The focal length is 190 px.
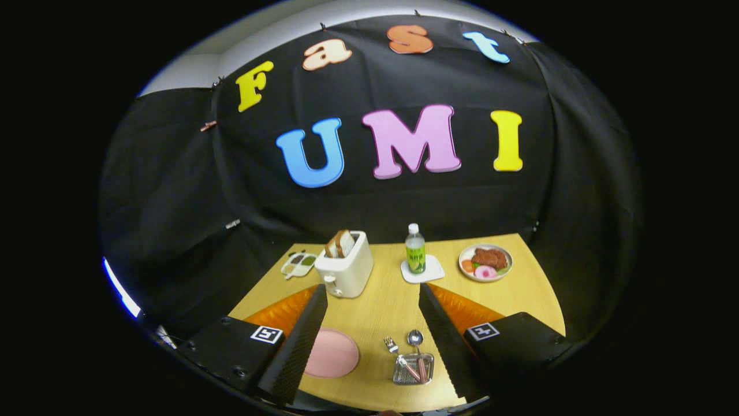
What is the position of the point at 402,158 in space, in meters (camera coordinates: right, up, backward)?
(0.113, 0.266, -0.726)

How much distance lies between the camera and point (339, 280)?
0.51 m

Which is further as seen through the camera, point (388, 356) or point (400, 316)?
point (400, 316)

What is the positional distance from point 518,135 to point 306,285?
1140mm

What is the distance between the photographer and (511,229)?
2.556 feet

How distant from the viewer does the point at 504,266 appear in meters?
0.50

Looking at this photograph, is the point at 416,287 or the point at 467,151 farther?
the point at 467,151

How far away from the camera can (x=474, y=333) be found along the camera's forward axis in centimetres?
6.5

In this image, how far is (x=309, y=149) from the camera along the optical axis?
0.77 metres

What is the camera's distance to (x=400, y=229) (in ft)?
2.88

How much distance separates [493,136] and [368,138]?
0.53m

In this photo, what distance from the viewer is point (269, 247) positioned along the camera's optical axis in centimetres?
106.2

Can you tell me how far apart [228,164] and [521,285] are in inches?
60.02

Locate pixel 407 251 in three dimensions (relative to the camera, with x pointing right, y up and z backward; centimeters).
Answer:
(10.3, -12.6, -57.0)

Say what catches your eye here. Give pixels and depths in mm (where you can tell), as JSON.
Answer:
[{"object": "wire cutlery holder", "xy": [413, 368]}, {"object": "pink plate", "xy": [333, 353], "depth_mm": 345}, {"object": "small divided tray", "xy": [299, 264], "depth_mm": 774}, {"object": "clear bottle", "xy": [415, 249]}, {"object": "white toaster", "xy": [345, 271], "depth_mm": 500}, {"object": "wooden bench", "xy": [381, 312], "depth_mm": 483}]

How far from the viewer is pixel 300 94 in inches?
25.35

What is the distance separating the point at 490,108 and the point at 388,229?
79.0cm

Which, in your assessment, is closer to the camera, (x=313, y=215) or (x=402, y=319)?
(x=402, y=319)
